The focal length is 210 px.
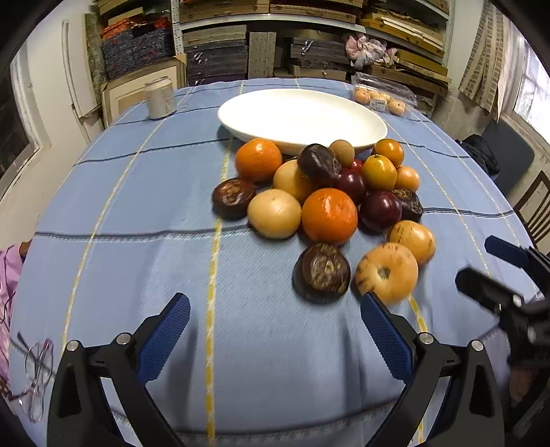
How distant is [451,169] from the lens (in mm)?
279

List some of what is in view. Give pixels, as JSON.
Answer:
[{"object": "curtain", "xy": [481, 58]}, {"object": "wooden chair", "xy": [535, 206]}]

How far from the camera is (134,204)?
203mm

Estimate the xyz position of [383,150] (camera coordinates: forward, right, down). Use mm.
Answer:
(197, 117, -92)

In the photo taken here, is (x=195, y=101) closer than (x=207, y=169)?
No

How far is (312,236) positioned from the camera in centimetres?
16.1

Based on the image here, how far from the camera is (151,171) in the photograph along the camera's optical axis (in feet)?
0.78

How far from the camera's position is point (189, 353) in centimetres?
12.0

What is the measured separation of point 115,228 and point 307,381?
23.0 cm

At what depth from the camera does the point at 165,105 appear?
1.112 ft

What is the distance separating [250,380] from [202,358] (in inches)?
1.39

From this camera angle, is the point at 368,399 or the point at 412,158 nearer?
the point at 368,399

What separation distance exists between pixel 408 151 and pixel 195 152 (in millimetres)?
342

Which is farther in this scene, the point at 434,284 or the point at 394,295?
the point at 434,284

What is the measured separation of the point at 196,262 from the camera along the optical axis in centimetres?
16.4

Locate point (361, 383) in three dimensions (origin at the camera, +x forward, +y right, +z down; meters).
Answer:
(0.109, 0.058, 0.102)

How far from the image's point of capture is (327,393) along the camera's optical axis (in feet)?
0.35

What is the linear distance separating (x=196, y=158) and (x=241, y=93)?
0.31m
